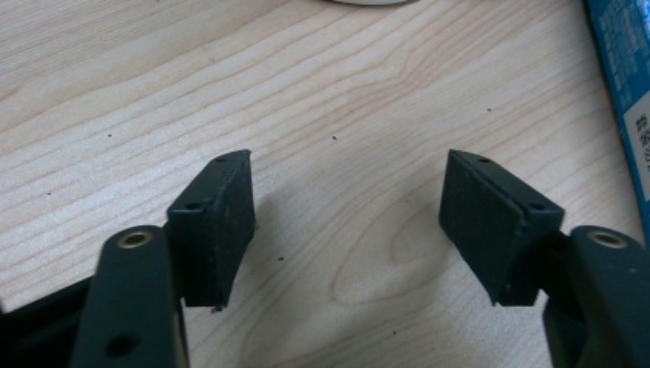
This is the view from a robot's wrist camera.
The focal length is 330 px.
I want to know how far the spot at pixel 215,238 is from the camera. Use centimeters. 6.8 cm
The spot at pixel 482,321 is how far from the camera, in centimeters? 9.4 cm
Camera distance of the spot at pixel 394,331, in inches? 3.7 in
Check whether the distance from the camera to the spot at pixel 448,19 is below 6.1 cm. No
